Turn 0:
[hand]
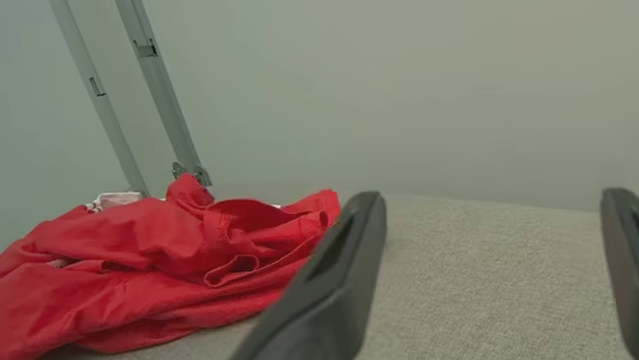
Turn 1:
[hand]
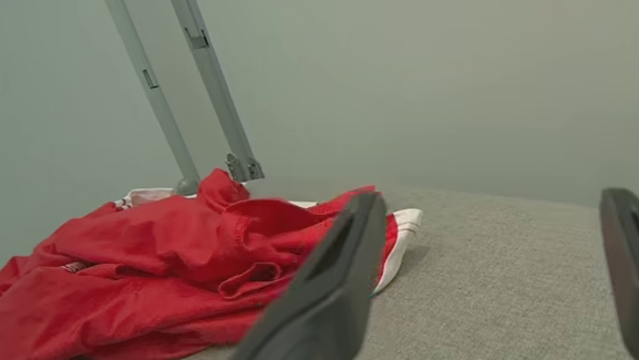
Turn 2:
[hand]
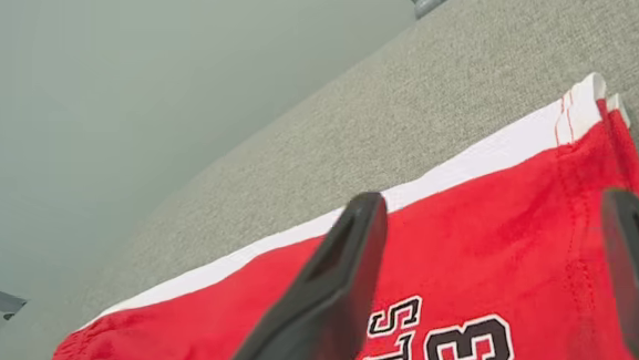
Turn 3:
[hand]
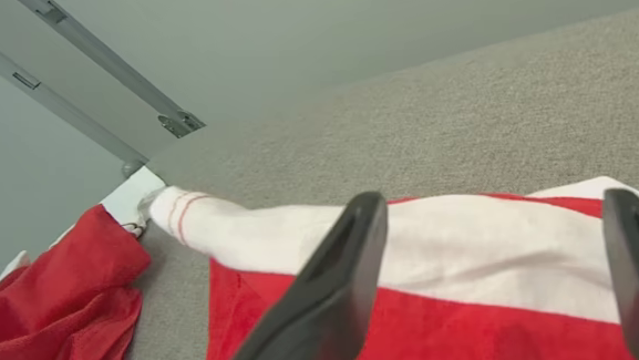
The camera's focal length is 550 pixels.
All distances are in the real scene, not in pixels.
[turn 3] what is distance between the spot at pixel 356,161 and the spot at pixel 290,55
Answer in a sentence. The distance separating the spot at pixel 356,161 and the spot at pixel 290,55 is roughly 50.0 centimetres.
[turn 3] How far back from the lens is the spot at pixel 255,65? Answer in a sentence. Relative to the camera, the spot at pixel 255,65 sits at a depth of 84.3 centimetres.
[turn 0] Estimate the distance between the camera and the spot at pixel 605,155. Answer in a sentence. The spot at pixel 605,155 lies at roughly 63.2 centimetres from the camera.
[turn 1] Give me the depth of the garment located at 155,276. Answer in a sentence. The depth of the garment located at 155,276 is 39.8 centimetres.
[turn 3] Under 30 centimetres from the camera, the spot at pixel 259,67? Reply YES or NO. NO
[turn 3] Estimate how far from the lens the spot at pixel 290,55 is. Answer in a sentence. The depth of the spot at pixel 290,55 is 79.5 centimetres.
